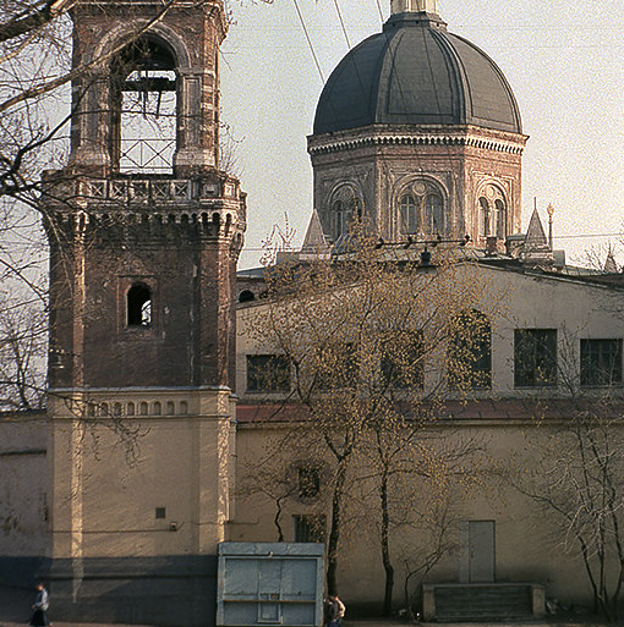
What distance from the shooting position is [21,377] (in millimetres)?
28821

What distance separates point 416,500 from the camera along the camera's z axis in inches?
1727

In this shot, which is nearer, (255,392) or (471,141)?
(255,392)

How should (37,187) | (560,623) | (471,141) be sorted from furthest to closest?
(471,141)
(560,623)
(37,187)

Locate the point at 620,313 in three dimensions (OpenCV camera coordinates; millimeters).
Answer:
(8523, 23, 46554)

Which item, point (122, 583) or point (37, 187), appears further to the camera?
point (122, 583)

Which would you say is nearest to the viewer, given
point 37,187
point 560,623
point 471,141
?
point 37,187

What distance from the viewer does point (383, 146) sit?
6917cm

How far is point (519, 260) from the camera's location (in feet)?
159

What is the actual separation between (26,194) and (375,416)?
26.4 metres

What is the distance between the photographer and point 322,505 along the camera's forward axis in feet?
146

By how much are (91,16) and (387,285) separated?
996 centimetres

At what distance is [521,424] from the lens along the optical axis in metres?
45.2

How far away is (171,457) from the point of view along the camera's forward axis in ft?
141

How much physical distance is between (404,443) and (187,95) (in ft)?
33.4

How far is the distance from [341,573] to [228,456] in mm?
4372

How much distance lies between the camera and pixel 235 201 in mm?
42924

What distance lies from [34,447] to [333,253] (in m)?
10.8

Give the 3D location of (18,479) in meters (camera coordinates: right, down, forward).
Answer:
(-7.90, 4.47, 47.62)

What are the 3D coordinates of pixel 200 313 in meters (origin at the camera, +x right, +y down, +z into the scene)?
(-2.77, -0.02, 42.94)

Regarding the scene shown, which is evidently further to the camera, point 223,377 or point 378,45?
point 378,45

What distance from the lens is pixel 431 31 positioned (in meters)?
72.4

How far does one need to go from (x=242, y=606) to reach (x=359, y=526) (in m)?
4.36
